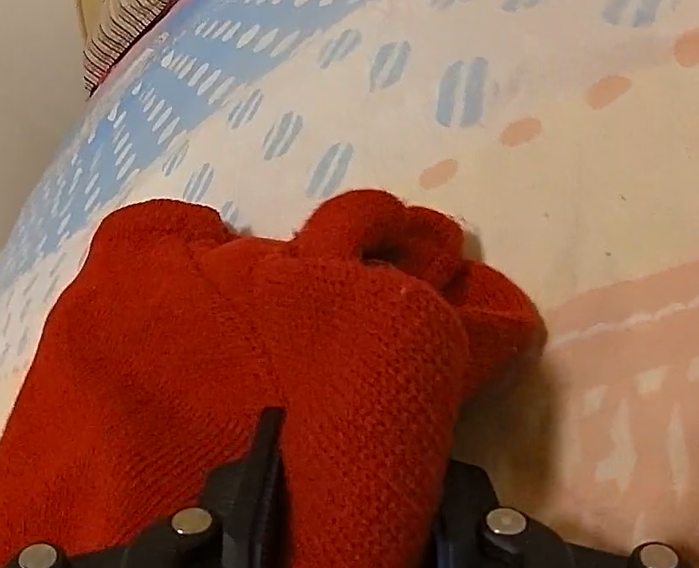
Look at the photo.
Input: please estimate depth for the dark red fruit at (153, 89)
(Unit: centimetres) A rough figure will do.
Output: Not in frame
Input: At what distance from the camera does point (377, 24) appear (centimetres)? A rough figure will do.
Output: 26
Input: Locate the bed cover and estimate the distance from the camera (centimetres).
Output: (673, 132), 11 centimetres
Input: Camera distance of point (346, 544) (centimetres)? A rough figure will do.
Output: 7
